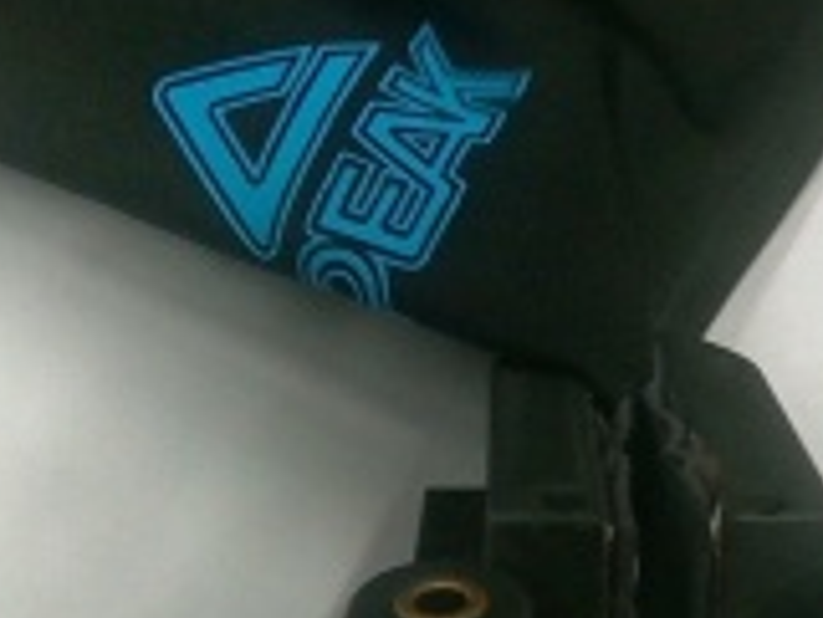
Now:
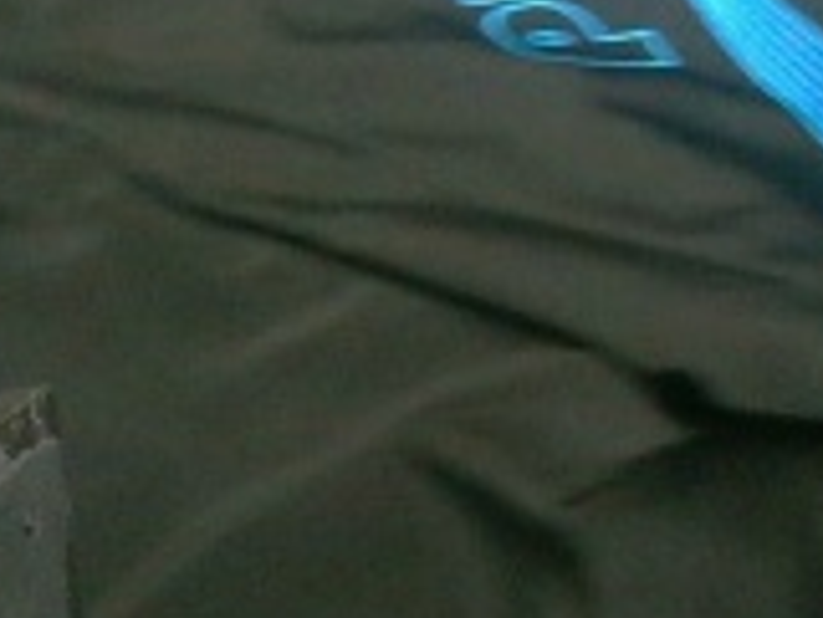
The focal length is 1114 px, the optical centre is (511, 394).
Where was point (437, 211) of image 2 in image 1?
out of view
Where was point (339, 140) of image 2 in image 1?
out of view
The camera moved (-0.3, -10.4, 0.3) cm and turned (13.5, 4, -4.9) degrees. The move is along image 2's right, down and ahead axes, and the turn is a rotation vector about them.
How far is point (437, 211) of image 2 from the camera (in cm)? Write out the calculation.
Match in image 1: out of view, so can't triangulate
Estimated depth ≈ 22.1 cm
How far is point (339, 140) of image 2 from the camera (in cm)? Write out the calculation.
Match in image 1: out of view, so can't triangulate
Estimated depth ≈ 22.9 cm
